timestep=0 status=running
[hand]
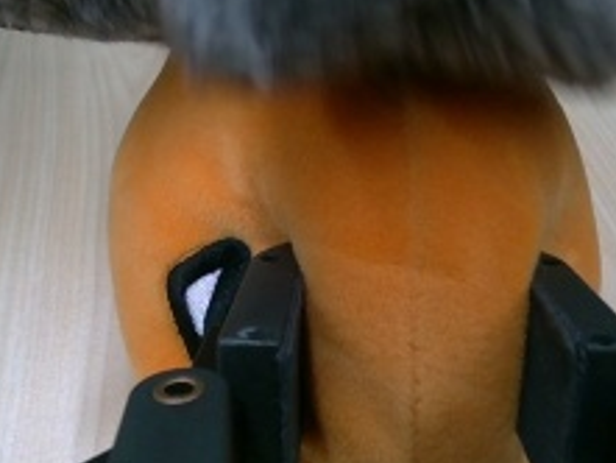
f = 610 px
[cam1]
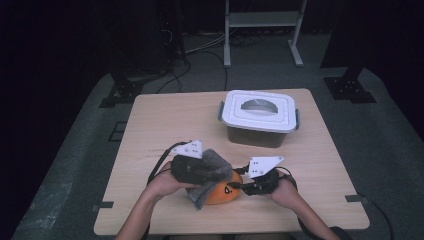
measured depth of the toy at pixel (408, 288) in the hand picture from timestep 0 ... 7.9cm
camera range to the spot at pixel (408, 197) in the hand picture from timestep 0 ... 8.0cm
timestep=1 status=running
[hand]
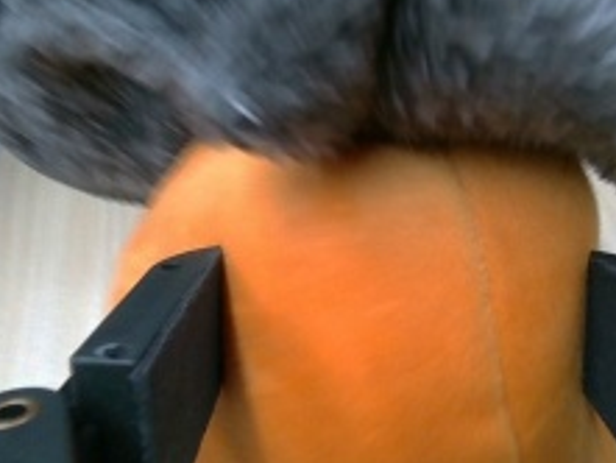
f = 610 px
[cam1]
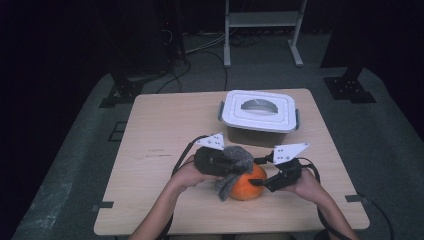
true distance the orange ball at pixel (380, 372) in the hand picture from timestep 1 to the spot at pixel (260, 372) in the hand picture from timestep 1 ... 1.8cm
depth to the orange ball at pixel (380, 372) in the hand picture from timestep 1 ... 8.1cm
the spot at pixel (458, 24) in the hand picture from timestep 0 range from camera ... 6.9cm
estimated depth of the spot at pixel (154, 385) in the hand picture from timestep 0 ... 7.0cm
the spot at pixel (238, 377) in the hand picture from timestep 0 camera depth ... 7.2cm
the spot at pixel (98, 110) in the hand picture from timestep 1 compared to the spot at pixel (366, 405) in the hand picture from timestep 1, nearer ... The spot at pixel (366, 405) in the hand picture from timestep 1
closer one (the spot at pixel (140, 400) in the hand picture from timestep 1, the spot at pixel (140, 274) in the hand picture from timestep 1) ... The spot at pixel (140, 400) in the hand picture from timestep 1
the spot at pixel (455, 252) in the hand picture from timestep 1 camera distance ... 8.3cm
